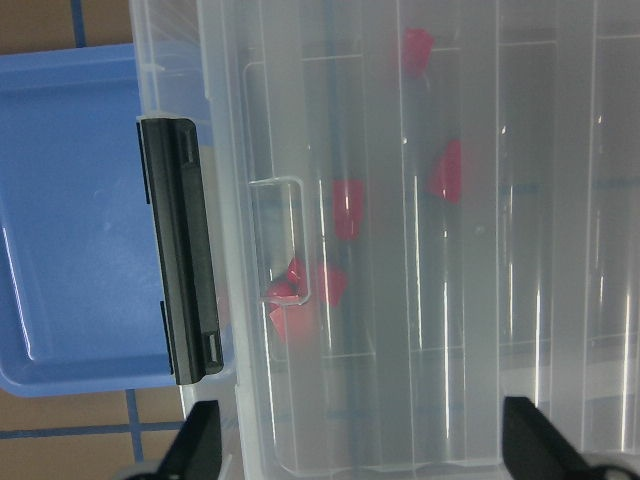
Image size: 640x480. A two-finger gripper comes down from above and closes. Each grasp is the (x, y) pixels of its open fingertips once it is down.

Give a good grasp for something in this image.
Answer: [[390, 60], [437, 47]]

